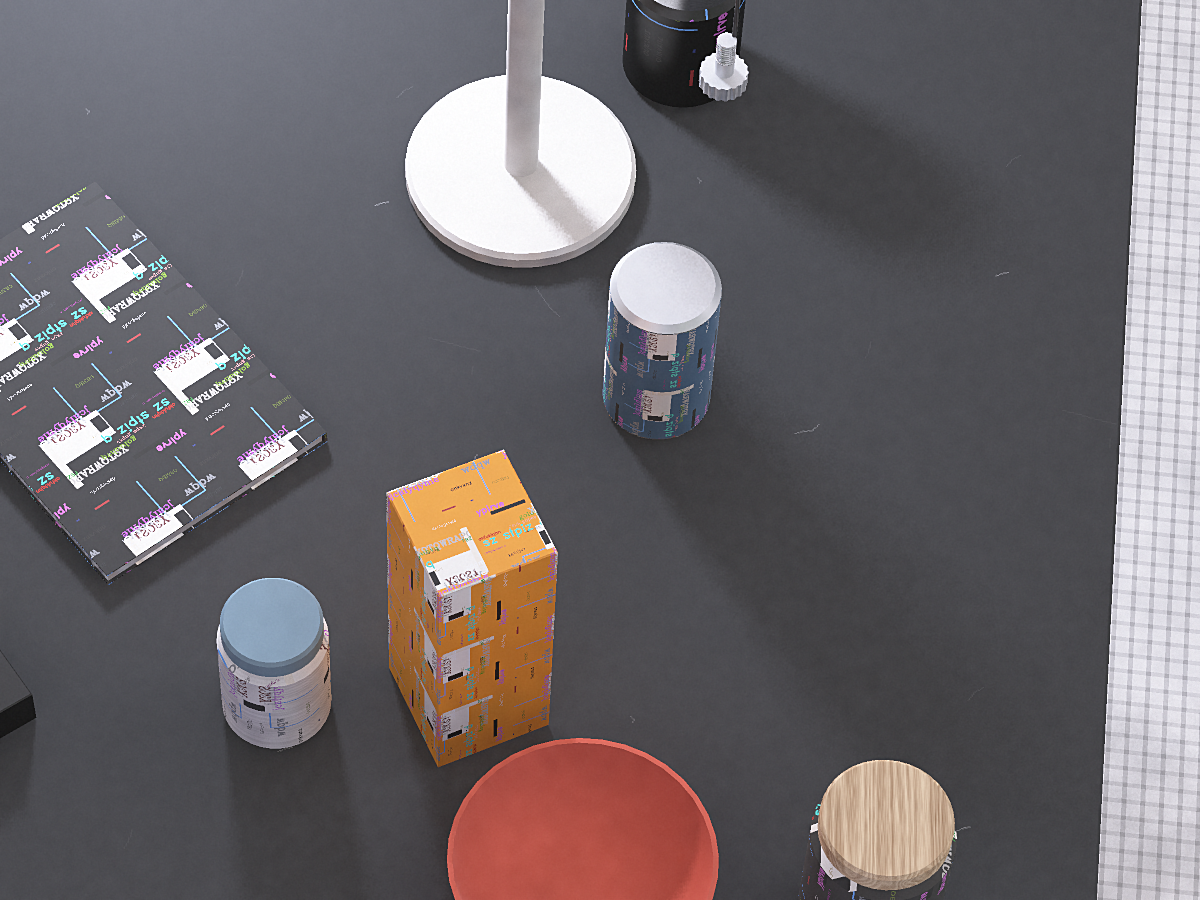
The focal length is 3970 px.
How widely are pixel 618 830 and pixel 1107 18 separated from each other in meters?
0.687

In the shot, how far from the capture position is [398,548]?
2.181m

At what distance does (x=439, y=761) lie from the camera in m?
2.284

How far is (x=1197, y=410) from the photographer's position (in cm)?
356.6

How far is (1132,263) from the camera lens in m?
3.651

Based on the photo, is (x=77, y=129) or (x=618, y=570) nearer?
(x=618, y=570)

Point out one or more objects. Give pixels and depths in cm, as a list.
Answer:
- book (128,389): 240.8 cm
- jar (880,836): 212.6 cm

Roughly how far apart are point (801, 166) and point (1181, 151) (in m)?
1.265

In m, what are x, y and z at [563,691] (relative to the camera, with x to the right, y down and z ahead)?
(-0.021, 0.141, 2.320)

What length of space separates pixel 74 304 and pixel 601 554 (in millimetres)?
365

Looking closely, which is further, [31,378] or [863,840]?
[31,378]

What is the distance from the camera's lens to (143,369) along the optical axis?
7.928ft

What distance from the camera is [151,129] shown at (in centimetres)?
252.9

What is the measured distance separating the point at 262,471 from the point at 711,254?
0.324m

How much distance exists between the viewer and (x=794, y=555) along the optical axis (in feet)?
7.794

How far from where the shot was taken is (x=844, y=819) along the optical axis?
213.1cm

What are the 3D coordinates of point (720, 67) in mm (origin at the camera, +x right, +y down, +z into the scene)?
(71, -225, 2335)

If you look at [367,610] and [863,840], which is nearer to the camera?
[863,840]
